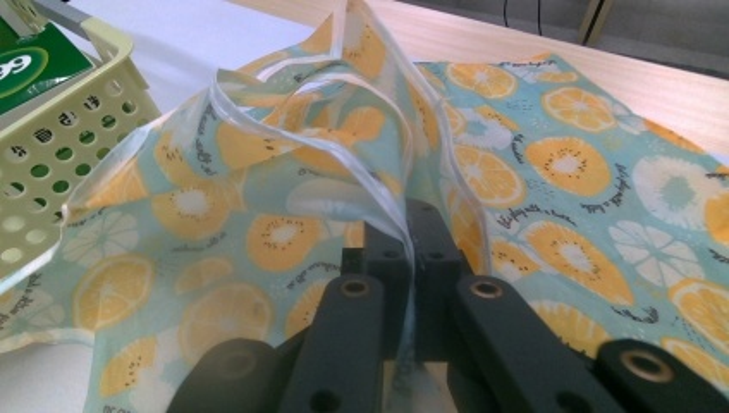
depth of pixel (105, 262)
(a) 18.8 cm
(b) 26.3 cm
(a)
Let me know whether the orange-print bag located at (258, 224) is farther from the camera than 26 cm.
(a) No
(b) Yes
(a)
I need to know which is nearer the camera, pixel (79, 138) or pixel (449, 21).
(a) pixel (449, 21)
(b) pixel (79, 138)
(b)
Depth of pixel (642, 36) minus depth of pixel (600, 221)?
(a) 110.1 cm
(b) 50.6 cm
(a)
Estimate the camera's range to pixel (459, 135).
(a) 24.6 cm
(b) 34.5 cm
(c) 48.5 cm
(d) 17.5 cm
(a)
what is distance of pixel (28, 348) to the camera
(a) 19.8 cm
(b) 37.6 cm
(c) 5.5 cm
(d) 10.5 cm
(a)
